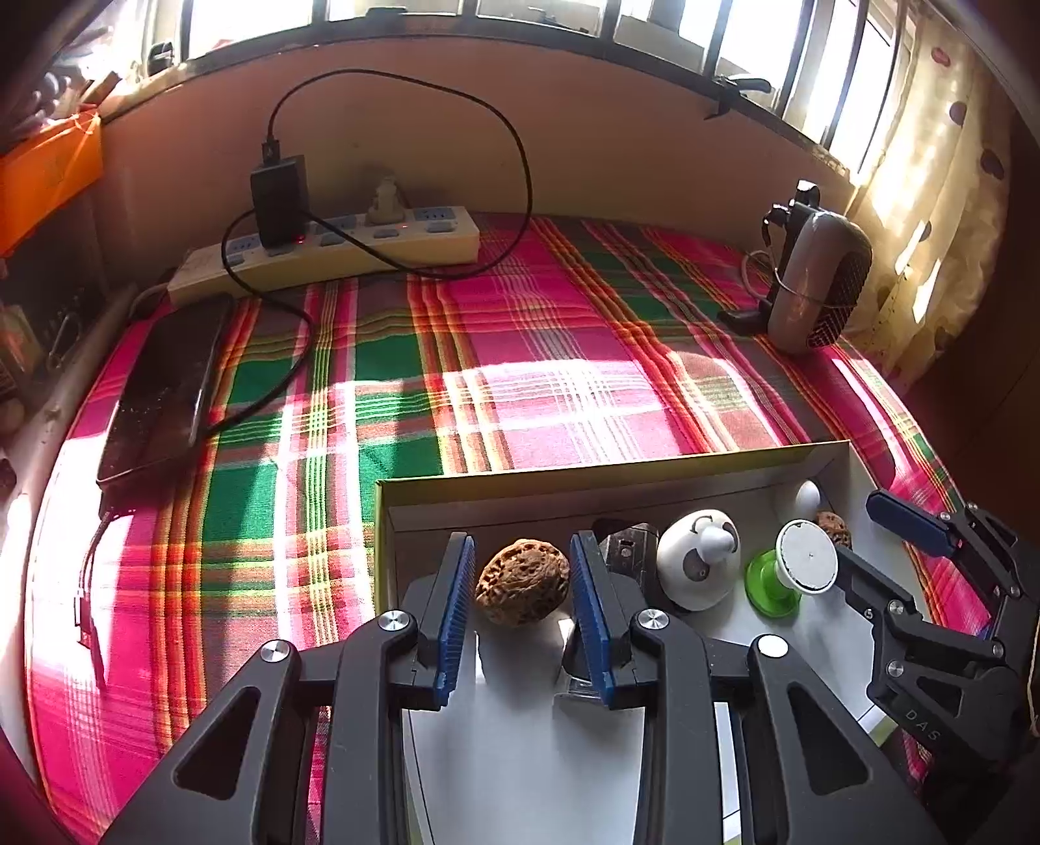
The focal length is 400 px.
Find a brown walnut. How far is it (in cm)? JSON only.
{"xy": [520, 582], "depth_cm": 11.4}
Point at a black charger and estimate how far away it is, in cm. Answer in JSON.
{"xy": [279, 199], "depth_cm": 21.4}
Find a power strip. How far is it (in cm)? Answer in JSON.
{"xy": [324, 251], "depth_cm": 24.1}
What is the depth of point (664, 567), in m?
0.135
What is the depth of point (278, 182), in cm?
20.4
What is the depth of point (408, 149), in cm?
29.7
